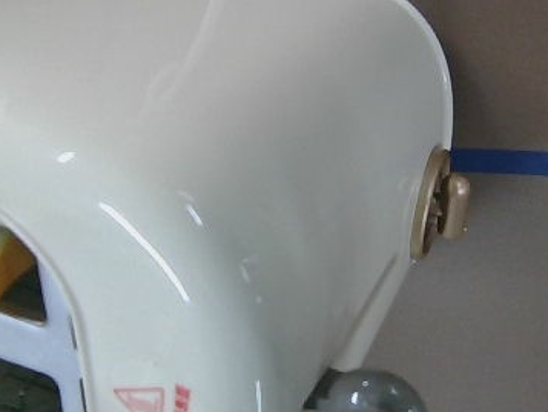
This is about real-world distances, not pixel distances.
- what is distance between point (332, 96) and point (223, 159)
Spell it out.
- Forty-four millimetres
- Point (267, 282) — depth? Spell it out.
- One hundred forty-eight millimetres
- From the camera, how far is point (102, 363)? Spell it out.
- One hundred fifty-eight millimetres
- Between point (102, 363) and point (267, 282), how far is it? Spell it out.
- Forty-two millimetres
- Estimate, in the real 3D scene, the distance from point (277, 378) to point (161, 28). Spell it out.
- Ninety-three millimetres
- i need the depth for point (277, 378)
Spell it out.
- One hundred fifty-two millimetres
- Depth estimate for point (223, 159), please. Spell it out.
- One hundred forty-nine millimetres
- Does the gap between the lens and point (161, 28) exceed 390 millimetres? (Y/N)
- N
